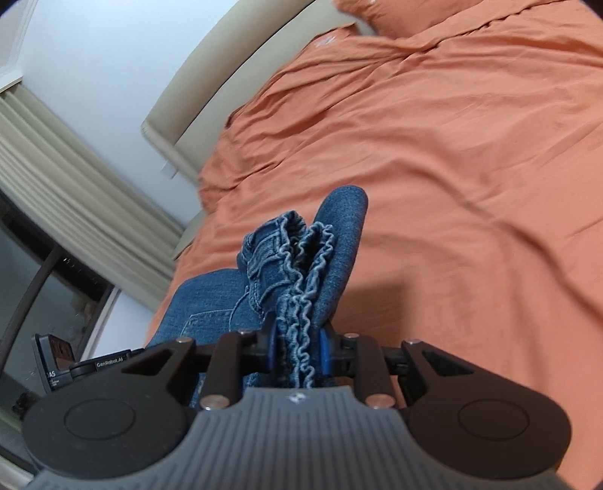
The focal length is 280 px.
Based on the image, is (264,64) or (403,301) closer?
(403,301)

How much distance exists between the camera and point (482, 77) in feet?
1.139

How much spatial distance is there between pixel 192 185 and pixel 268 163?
100.2 centimetres

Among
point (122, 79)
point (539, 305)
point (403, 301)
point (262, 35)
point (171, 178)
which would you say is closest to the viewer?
point (539, 305)

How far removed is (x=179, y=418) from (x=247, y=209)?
2.473ft

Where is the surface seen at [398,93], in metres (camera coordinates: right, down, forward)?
(0.218, -0.354, 0.524)

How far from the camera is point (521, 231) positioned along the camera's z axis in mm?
203

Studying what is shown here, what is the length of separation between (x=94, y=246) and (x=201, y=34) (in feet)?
4.051

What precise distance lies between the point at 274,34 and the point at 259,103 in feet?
1.372

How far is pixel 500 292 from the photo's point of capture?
196mm

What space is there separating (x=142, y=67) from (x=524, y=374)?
174.5 centimetres

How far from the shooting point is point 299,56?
841mm

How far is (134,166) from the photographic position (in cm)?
155.2

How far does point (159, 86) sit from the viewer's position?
45.97 inches

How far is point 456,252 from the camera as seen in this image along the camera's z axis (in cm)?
25.1

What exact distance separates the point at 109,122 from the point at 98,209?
55.5cm

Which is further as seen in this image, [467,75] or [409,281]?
[467,75]

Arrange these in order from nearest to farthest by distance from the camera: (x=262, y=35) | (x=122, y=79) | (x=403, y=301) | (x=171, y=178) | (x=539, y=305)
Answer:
(x=539, y=305) < (x=403, y=301) < (x=262, y=35) < (x=122, y=79) < (x=171, y=178)

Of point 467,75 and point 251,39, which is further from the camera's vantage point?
point 251,39

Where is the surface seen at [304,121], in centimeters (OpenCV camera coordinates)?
(1.3, -40.2, 79.5)

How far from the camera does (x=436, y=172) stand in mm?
326

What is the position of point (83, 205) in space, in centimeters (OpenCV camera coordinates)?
(-126.2, -27.5, 125.9)

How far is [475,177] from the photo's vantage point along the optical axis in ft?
0.916
